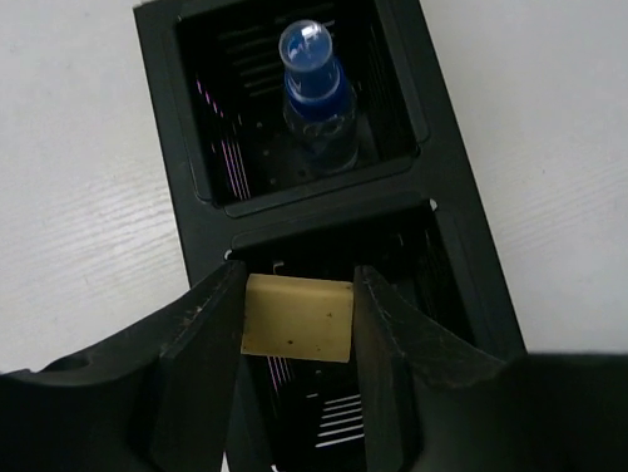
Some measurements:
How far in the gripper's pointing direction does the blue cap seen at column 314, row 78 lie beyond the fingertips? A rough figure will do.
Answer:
Still 5 cm.
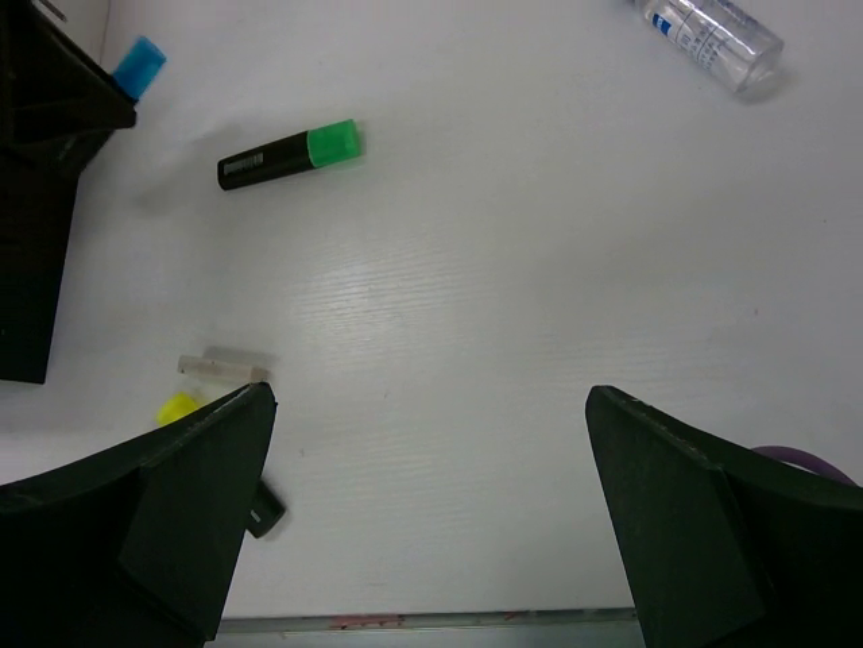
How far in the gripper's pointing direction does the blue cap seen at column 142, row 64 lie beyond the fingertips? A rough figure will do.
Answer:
Still 24 cm.
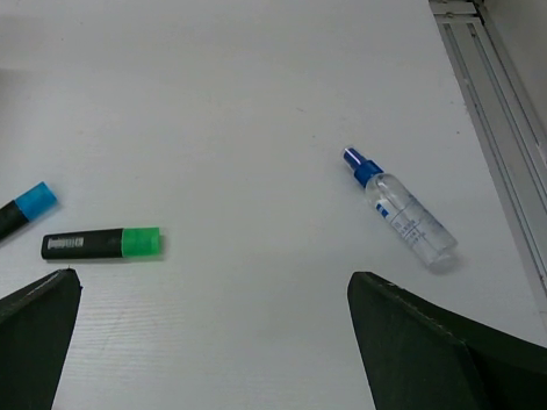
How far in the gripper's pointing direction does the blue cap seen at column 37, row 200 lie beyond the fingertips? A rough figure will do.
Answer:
Still 21 cm.
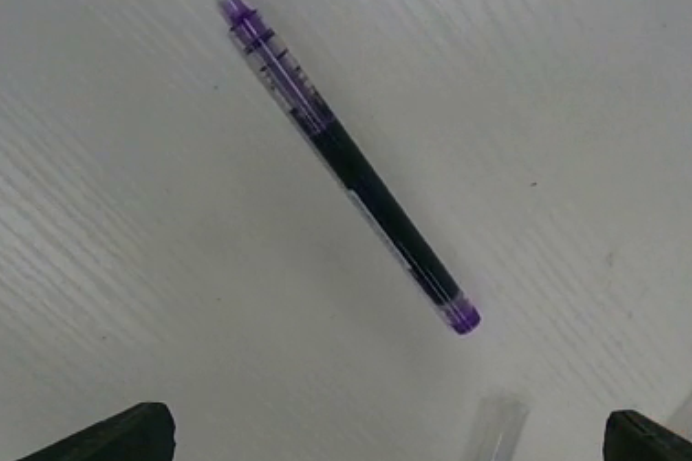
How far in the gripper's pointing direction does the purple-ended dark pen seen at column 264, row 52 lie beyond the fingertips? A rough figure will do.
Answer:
Still 9 cm.
